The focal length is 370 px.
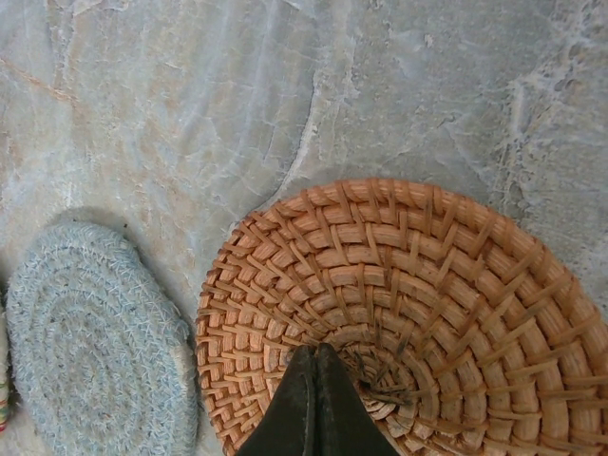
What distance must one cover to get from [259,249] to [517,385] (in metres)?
0.07

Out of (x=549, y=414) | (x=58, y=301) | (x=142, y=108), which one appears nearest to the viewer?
(x=549, y=414)

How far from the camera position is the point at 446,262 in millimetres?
79

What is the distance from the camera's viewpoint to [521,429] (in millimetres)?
76

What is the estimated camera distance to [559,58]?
71mm

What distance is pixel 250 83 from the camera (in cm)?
10.1

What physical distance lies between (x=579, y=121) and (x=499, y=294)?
0.04m

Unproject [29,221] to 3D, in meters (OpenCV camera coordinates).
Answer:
(-0.116, -0.003, 0.154)

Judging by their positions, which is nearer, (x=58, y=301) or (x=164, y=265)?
(x=164, y=265)

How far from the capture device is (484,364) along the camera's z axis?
77 millimetres

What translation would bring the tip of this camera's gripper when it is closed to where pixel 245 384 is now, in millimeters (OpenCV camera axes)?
(-20, 11, 13)

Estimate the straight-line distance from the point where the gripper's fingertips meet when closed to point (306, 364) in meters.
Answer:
0.02

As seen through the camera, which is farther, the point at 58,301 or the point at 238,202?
the point at 58,301

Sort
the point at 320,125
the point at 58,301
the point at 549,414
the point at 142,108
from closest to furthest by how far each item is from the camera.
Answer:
the point at 549,414 → the point at 320,125 → the point at 142,108 → the point at 58,301

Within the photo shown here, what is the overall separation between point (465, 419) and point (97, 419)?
13.4cm

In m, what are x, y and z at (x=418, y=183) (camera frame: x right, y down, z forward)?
(0.025, -0.010, 0.082)

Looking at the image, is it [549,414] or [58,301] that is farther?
[58,301]

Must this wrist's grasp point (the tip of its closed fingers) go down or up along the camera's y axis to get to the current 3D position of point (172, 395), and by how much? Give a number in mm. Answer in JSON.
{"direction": "down", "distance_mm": 21}

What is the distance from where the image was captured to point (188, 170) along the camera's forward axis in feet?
0.37

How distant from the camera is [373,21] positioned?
0.09 m

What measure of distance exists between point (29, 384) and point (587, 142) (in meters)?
0.21

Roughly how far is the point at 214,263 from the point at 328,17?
0.07 metres

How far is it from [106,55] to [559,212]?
13.8cm

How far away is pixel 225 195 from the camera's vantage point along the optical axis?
109 mm

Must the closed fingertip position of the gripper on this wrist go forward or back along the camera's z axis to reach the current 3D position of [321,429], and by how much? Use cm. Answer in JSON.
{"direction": "back", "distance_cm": 3.6}

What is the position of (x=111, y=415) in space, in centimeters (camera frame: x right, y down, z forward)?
(-7.3, 7.0, 13.7)

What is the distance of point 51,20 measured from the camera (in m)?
0.13
